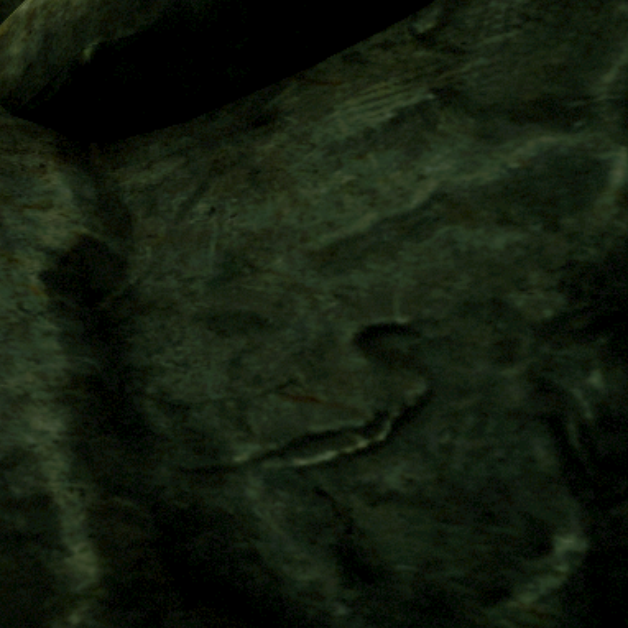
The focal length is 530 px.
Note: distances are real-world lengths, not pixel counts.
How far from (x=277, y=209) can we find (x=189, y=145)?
0.69 feet

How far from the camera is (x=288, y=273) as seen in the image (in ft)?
2.52

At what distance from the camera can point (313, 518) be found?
27.8 inches

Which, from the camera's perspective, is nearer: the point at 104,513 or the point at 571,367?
the point at 571,367

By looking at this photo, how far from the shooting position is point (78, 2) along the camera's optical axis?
0.83m

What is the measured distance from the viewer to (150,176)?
0.87 meters

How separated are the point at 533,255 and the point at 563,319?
0.28 ft

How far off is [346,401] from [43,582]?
1.48 ft

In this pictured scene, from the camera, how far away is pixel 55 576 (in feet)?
2.25

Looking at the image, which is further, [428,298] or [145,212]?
[145,212]

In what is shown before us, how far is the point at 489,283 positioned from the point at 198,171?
19.0 inches

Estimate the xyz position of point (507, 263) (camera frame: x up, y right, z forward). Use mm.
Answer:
(67, 243, 689)

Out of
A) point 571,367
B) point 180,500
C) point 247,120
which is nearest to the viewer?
point 571,367

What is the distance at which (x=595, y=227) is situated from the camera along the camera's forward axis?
0.67 metres

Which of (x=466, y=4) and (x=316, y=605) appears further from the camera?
(x=466, y=4)

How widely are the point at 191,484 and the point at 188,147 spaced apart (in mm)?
535

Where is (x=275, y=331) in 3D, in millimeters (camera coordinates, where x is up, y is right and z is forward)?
(-22, -58, 761)

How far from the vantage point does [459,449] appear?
0.67 meters

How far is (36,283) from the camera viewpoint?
80 cm

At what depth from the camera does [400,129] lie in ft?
2.48

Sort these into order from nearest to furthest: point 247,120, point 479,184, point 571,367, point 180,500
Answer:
point 571,367, point 479,184, point 180,500, point 247,120

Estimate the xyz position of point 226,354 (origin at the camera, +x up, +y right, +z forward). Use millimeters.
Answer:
(-57, -132, 777)

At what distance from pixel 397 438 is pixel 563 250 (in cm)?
31
